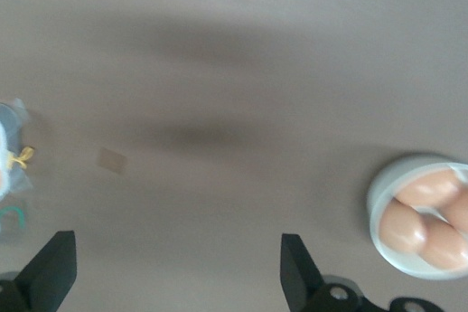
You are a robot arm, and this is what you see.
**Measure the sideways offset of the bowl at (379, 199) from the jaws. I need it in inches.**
6.9 inches to the right, roughly.

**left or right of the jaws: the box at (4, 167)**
Going by the photo, left.

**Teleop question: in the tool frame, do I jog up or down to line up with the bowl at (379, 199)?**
It's down.

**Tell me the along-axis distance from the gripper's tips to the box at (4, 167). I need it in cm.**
The box at (4, 167): 19.2 centimeters.

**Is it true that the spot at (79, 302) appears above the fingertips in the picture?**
No.

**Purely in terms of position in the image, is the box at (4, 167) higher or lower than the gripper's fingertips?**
The box at (4, 167) is higher in the image.

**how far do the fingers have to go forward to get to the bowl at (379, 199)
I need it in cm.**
Around 15.5 centimeters forward.

